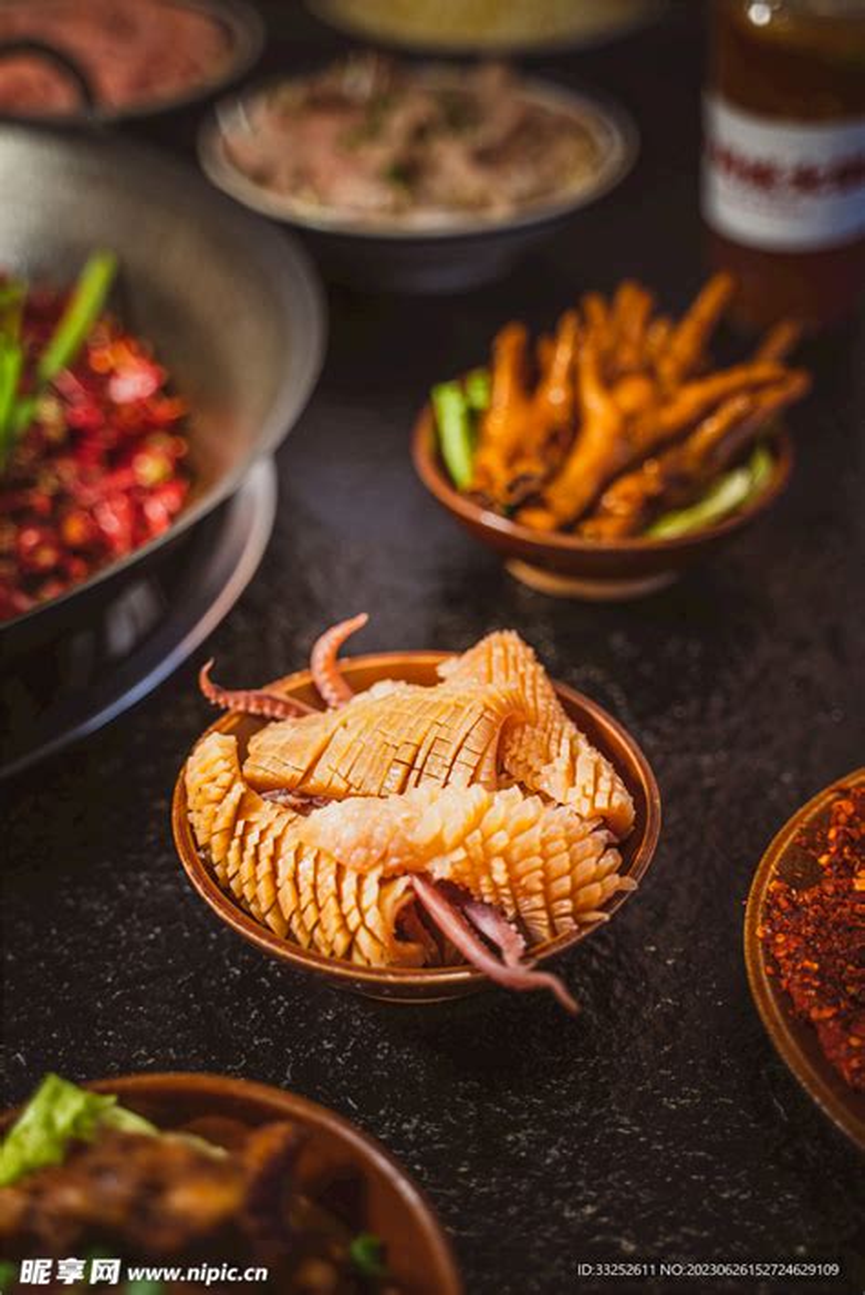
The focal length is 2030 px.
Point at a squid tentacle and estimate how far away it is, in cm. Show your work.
Location: (482, 951)
Edges: (411, 881), (575, 1013)
Apparent size = √((575 − 411)² + (1013 − 881)²) = 211 px
True size ≈ 4.8 cm
Distance from the camera = focal length × true size / apparent size = 2030 × 4.8 / 211 = 46.2 cm
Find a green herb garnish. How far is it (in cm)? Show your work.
Location: (79, 316)
Edges: (42, 385), (112, 252)
Apparent size = √((112 − 42)² + (385 − 252)²) = 150 px
True size ≈ 5.3 cm
Distance from the camera = focal length × true size / apparent size = 2030 × 5.3 / 150 = 71.7 cm
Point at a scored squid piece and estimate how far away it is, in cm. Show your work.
Location: (360, 894)
Edges: (192, 821), (572, 927)
Apparent size = √((572 − 192)² + (927 − 821)²) = 395 px
True size ≈ 9.2 cm
Distance from the camera = focal length × true size / apparent size = 2030 × 9.2 / 395 = 47.3 cm
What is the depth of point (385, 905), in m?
0.465
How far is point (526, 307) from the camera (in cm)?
84.8
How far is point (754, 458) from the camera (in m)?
0.656
